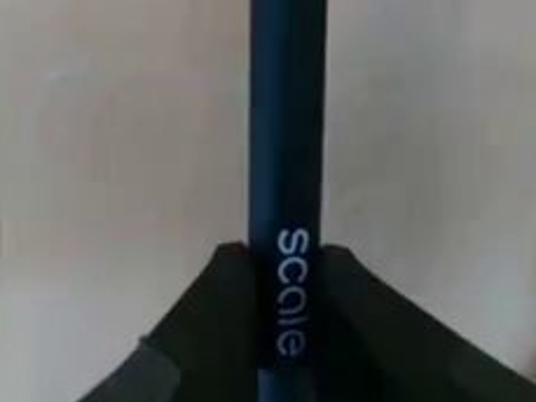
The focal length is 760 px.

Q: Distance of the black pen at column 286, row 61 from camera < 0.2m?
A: yes
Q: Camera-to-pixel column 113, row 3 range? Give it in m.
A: 0.114
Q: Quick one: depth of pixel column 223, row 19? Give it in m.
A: 0.116
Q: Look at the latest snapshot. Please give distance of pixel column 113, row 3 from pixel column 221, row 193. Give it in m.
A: 0.034
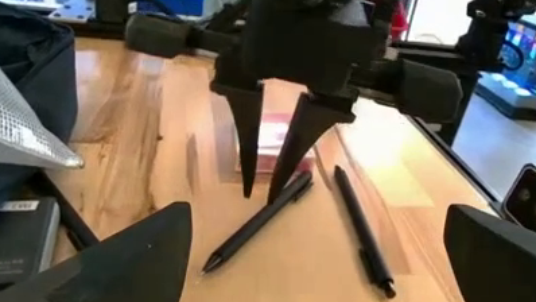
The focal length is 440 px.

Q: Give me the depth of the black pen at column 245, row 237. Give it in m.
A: 0.289
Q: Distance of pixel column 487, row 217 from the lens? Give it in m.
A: 0.093
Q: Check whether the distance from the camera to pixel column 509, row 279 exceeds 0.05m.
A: yes
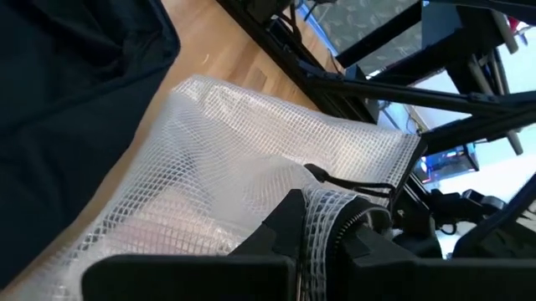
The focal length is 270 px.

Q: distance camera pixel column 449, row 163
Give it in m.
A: 2.949
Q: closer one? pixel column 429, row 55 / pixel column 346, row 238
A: pixel column 346, row 238
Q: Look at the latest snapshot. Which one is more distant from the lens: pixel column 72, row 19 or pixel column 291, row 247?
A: pixel column 72, row 19
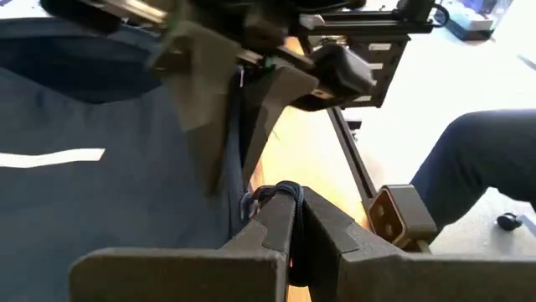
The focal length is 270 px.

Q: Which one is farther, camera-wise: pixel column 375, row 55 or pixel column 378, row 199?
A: pixel column 375, row 55
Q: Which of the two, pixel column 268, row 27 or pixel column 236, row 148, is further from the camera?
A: pixel column 236, row 148
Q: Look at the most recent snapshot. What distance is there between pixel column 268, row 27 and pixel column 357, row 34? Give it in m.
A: 0.477
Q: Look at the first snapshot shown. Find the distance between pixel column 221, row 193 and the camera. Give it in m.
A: 0.124
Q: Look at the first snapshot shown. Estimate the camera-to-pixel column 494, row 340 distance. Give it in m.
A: 0.135
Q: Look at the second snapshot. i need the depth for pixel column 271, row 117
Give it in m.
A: 0.446
